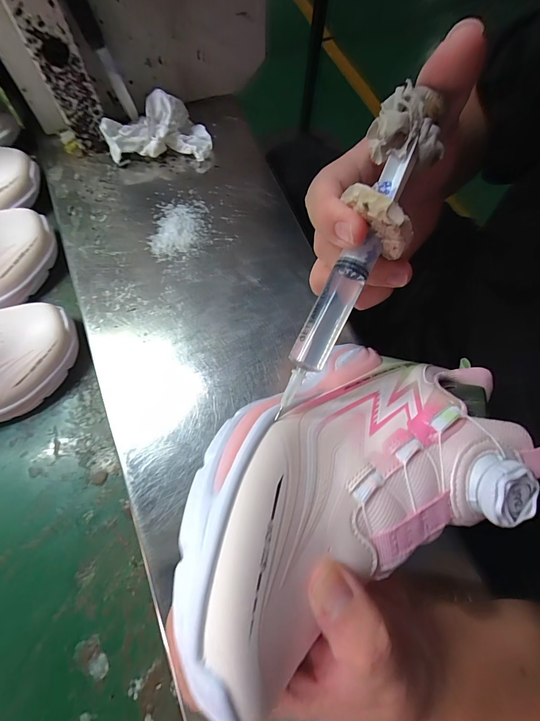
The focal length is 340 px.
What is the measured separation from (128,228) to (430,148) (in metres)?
0.302

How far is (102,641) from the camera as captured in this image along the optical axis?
26.6cm

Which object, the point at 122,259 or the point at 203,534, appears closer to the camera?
the point at 203,534

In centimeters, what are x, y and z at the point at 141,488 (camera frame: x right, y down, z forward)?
(-10.4, 10.3, 27.5)

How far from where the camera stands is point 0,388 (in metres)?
0.290

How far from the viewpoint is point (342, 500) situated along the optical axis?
0.141 m

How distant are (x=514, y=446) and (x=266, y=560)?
0.132 m

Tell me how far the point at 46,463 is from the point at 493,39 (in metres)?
0.538

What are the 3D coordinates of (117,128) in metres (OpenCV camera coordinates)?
(-0.164, -0.249, 0.365)

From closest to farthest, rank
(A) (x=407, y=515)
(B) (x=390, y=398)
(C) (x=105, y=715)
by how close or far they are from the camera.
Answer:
(A) (x=407, y=515), (B) (x=390, y=398), (C) (x=105, y=715)

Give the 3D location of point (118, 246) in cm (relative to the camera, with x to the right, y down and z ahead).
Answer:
(-15.6, -11.8, 35.0)

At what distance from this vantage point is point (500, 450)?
0.521 ft

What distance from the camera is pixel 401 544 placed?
14.5 cm

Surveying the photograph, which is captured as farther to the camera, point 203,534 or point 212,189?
point 212,189

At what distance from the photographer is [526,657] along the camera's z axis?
0.188 metres

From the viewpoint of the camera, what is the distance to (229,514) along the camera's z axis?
12.2 cm

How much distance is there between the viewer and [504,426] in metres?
0.171

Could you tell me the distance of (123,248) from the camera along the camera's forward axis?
0.350 m

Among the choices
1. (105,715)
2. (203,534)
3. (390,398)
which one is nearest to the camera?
(203,534)

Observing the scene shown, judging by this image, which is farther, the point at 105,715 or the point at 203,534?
the point at 105,715

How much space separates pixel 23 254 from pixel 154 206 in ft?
0.446

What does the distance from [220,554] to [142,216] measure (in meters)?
0.351

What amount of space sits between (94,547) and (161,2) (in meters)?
0.503
